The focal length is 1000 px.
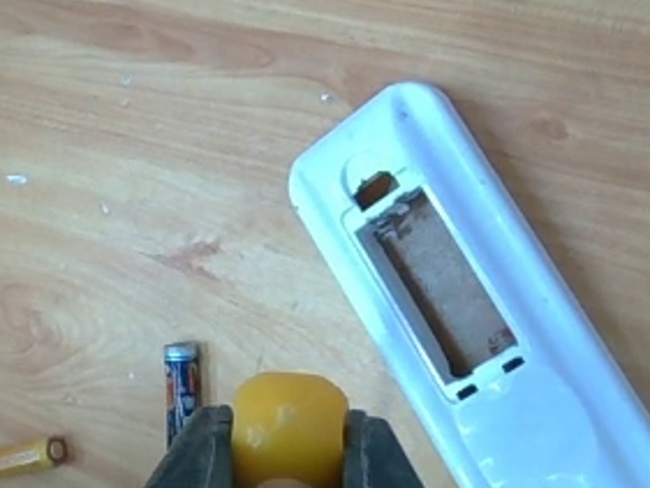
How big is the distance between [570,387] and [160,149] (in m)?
0.144

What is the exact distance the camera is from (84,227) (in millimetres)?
319

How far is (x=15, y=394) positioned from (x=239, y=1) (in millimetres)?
151

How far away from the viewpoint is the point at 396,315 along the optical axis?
0.825ft

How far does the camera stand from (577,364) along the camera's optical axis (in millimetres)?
235

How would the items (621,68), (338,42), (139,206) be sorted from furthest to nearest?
1. (139,206)
2. (338,42)
3. (621,68)

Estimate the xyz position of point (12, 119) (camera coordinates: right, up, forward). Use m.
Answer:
(-0.104, 0.041, 0.331)

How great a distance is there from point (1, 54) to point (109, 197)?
66 mm

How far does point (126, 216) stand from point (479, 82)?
118 mm

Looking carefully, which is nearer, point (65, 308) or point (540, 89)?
point (540, 89)

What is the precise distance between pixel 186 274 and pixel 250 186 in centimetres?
3.5

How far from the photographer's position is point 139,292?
31.0 cm

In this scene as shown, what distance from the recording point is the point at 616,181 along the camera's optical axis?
248mm

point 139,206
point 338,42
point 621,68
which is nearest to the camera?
point 621,68

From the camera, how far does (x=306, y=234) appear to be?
285 millimetres

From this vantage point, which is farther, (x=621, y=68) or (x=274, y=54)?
(x=274, y=54)

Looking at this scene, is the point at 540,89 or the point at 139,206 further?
the point at 139,206

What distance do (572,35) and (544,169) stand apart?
3.3 cm

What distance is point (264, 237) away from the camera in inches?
11.44

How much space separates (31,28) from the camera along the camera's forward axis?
327 millimetres

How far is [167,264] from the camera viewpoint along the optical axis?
305mm

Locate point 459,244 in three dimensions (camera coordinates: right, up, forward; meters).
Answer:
(0.032, 0.000, 0.244)

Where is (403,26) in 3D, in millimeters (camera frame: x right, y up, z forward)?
(21, 58, 272)
